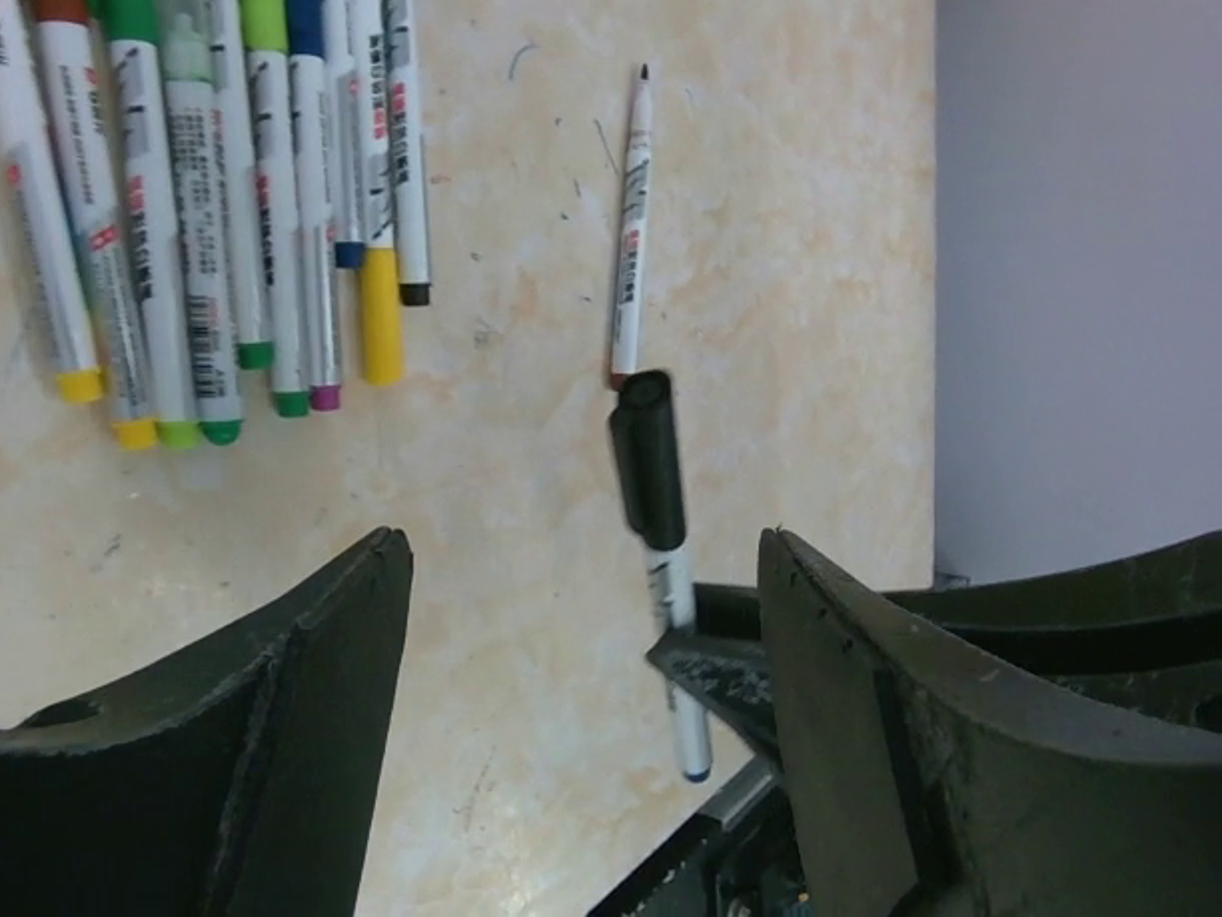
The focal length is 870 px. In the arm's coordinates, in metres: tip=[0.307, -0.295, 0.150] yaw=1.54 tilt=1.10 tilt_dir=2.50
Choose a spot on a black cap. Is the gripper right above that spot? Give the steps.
Black cap: at (639, 422)
Going straight down, the gripper lands at: (213, 488)
Error right in the picture ≈ 0.023 m
Error up in the picture ≈ 0.022 m
Picture right, in the arm's axes = (cos(yaw), sin(yaw)) = (cos(1.54), sin(1.54)) = (0.031, 1.000)
Picture up, in the arm's axes = (-sin(yaw), cos(yaw)) = (-1.000, 0.031)
Move = error right · picture right + error up · picture up = 0.023 · (0.031, 1.000) + 0.022 · (-1.000, 0.031) = (-0.021, 0.024) m
New position = tip + move = (0.307, -0.295) + (-0.021, 0.024) = (0.286, -0.271) m
Length of the move = √((-0.021)² + 0.024²) = 0.032 m
Lined up (within 0.02 m)? 0.032 ≥ 0.02, so no
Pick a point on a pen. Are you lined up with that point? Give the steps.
Pen: at (64, 292)
Going straight down, the gripper lands at: (213, 488)
Error right in the picture ≈ -0.041 m
Error up in the picture ≈ 0.050 m
Picture right, in the arm's axes = (cos(yaw), sin(yaw)) = (cos(1.54), sin(1.54)) = (0.031, 1.000)
Picture up, in the arm's axes = (-sin(yaw), cos(yaw)) = (-1.000, 0.031)
Move = error right · picture right + error up · picture up = -0.041 · (0.031, 1.000) + 0.050 · (-1.000, 0.031) = (-0.051, -0.039) m
New position = tip + move = (0.307, -0.295) + (-0.051, -0.039) = (0.256, -0.334) m
Length of the move = √((-0.051)² + (-0.039)²) = 0.064 m
Lined up (within 0.02 m)? 0.064 ≥ 0.02, so no
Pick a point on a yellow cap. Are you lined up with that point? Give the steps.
Yellow cap: at (382, 298)
Going straight down, the gripper lands at: (213, 488)
Error right in the picture ≈ 0.049 m
Error up in the picture ≈ 0.057 m
Picture right, in the arm's axes = (cos(yaw), sin(yaw)) = (cos(1.54), sin(1.54)) = (0.031, 1.000)
Picture up, in the arm's axes = (-sin(yaw), cos(yaw)) = (-1.000, 0.031)
Move = error right · picture right + error up · picture up = 0.049 · (0.031, 1.000) + 0.057 · (-1.000, 0.031) = (-0.055, 0.051) m
New position = tip + move = (0.307, -0.295) + (-0.055, 0.051) = (0.252, -0.244) m
Length of the move = √((-0.055)² + 0.051²) = 0.075 m
Lined up (within 0.02 m)? 0.075 ≥ 0.02, so no
